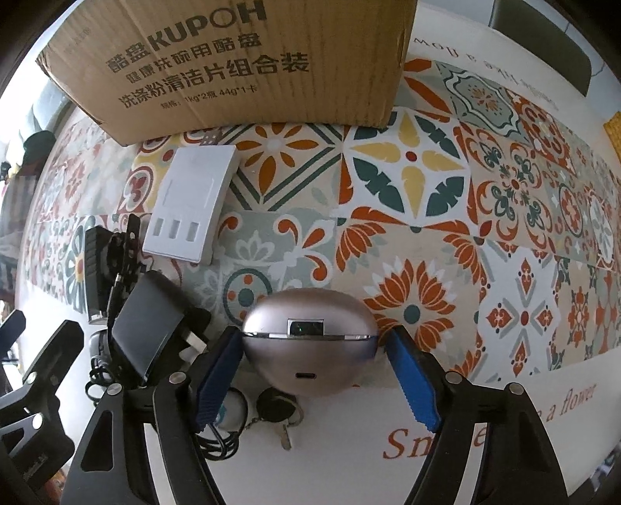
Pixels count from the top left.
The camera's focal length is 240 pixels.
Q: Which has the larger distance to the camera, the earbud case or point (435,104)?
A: point (435,104)
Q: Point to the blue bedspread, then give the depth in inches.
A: There isn't a blue bedspread in this view.
